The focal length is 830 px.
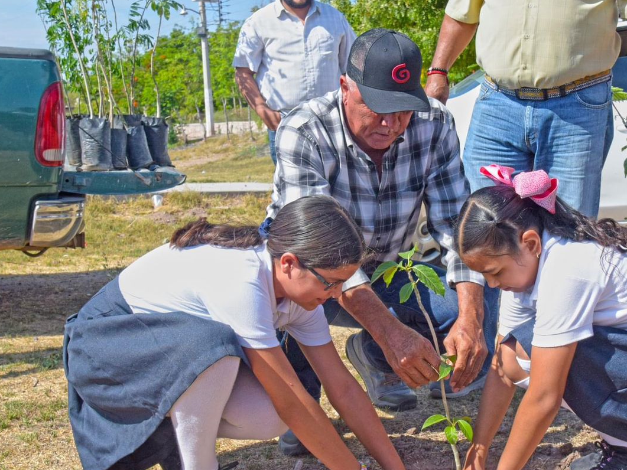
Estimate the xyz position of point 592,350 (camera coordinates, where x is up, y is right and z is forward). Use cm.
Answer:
(-33, 80, 234)

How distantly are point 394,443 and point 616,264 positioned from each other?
3.68 ft

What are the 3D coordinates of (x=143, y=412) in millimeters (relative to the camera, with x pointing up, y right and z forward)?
(-509, -486, 2425)

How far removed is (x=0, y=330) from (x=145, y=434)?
2.69 metres

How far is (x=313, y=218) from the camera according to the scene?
2.23 metres

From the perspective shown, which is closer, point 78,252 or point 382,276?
point 382,276

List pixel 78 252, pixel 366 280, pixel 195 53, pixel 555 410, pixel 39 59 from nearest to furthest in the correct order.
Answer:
1. pixel 555 410
2. pixel 366 280
3. pixel 39 59
4. pixel 78 252
5. pixel 195 53

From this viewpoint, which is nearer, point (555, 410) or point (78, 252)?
point (555, 410)

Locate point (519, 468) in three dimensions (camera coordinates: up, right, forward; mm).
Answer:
(-658, 581, 2310)

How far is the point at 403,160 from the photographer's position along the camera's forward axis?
297cm

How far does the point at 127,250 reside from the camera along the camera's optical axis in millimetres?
7043

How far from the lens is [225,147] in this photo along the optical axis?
21.7m

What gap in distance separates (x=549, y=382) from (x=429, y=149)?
1094mm

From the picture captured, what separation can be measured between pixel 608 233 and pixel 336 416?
1483 millimetres

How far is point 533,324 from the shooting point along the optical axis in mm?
2446

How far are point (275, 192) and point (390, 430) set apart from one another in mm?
1019

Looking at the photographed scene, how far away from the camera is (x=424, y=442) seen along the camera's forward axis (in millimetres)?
2969

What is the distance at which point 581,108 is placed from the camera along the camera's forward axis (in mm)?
3086

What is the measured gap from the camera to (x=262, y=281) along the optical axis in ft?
7.56

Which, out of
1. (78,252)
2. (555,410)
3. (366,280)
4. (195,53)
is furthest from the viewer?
(195,53)

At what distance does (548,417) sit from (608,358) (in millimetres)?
280

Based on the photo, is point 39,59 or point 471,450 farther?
point 39,59

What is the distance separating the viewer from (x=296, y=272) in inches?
89.2
